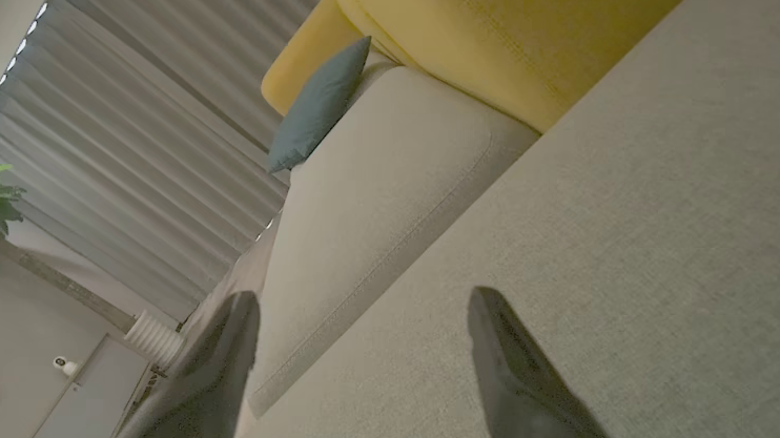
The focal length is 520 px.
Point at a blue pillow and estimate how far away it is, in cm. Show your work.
Pixel: (315, 113)
Edge pixels: (282, 169), (358, 41)
Size in the image = sqrt((358 - 282)^2 + (169 - 41)^2) = 149 px
True size ≈ 50.8 cm
Depth = focal length * true size / size in the image = 520 * 50.8 / 149 = 177.3 cm
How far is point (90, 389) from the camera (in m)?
2.82
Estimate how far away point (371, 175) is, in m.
0.84
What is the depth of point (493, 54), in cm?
55.5
